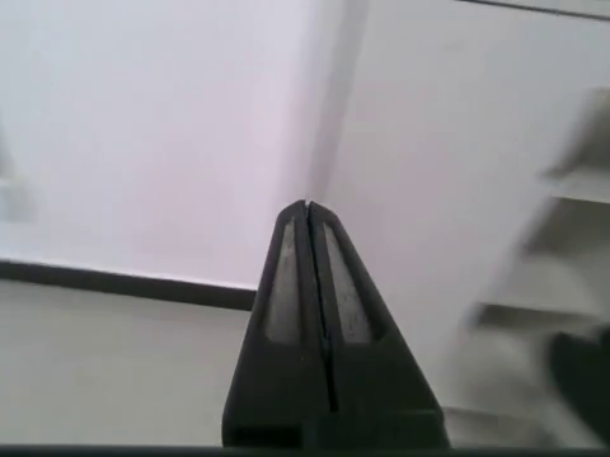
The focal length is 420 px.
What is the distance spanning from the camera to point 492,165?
1.223 ft

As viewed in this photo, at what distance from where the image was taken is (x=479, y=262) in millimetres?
432

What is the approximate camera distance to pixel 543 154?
36.6 cm

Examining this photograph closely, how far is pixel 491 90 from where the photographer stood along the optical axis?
35.1 centimetres

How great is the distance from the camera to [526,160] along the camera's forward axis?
1.208 feet
